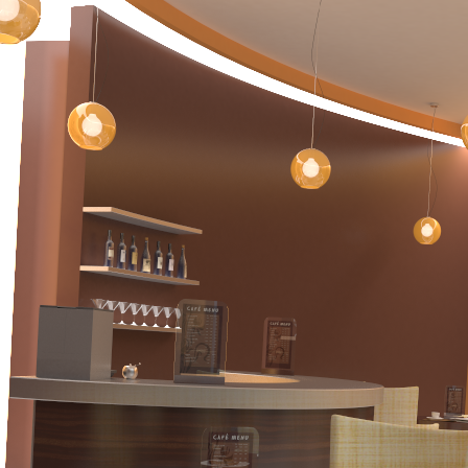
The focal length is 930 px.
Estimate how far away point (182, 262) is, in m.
7.999
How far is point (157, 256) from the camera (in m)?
7.708
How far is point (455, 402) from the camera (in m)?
9.124
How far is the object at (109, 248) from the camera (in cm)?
712.6
